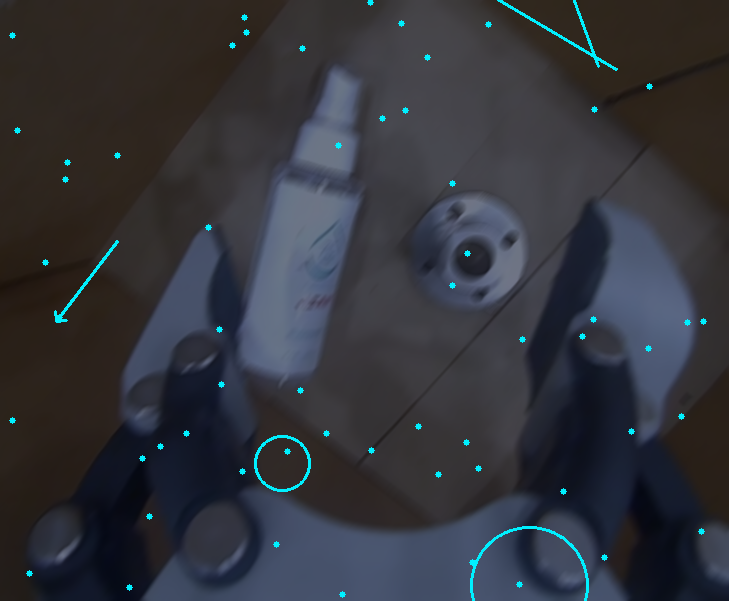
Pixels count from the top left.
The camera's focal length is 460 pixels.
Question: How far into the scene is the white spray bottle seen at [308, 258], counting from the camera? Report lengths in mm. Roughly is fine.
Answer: around 188 millimetres

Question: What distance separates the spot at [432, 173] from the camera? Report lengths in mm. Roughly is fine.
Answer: around 215 millimetres

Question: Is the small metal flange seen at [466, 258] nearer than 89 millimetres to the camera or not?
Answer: nope

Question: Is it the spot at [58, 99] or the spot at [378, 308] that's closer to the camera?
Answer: the spot at [58, 99]

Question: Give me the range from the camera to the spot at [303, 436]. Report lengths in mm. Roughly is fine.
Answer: around 244 millimetres

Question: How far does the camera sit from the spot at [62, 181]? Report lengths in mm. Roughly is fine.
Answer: around 160 millimetres

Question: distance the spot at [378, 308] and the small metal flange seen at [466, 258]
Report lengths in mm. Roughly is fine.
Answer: around 51 millimetres

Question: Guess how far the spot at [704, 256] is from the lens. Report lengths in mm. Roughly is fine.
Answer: around 215 millimetres

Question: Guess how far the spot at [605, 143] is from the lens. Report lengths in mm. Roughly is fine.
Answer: around 204 millimetres

